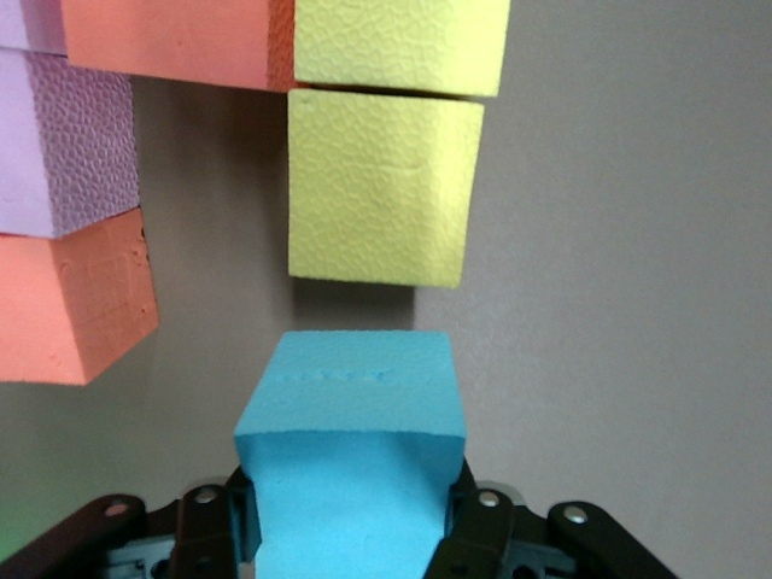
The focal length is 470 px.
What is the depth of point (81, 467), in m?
0.28
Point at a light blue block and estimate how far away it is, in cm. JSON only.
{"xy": [352, 431], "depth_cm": 11.7}
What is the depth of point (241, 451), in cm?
12.0
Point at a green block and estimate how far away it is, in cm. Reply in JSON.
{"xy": [381, 165], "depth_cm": 14.9}
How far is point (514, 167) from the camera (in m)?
0.20
